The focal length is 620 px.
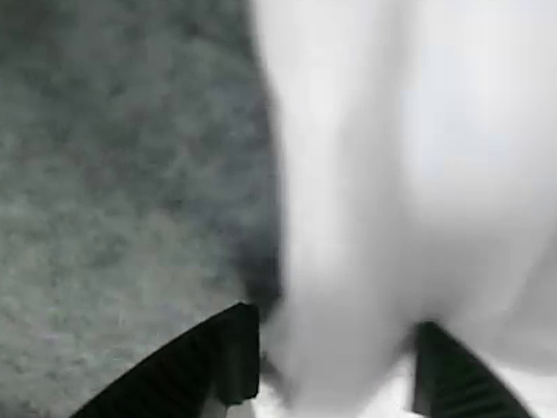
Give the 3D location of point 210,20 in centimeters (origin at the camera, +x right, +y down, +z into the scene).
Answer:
(-0.8, -2.2, 7.4)

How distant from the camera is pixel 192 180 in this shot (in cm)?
9.4

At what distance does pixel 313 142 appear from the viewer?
0.084m

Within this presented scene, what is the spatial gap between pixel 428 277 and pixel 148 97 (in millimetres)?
52

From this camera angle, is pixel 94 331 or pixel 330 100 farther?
pixel 94 331

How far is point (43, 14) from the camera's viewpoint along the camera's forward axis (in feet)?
0.255

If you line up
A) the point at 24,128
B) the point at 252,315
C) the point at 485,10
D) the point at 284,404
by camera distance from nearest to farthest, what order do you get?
the point at 485,10
the point at 24,128
the point at 252,315
the point at 284,404

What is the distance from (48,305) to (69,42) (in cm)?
6.6

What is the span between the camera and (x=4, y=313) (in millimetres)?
133

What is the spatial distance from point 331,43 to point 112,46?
0.028 metres

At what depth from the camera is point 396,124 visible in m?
0.080

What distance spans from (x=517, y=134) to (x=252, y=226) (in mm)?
42

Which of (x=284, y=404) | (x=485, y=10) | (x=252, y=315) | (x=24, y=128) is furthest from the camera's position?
(x=284, y=404)

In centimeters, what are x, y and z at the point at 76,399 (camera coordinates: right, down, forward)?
(-5.1, 4.8, 15.8)

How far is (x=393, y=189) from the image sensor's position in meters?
0.088

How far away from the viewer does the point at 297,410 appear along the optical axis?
14.0 centimetres

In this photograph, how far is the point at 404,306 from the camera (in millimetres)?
107

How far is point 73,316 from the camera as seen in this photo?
0.129m

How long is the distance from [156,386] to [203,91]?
0.048m

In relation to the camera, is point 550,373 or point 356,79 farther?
point 550,373

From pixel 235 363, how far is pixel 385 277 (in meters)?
0.032

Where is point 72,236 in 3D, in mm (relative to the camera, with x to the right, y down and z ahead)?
(-36, 5, 109)

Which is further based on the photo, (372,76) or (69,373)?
(69,373)
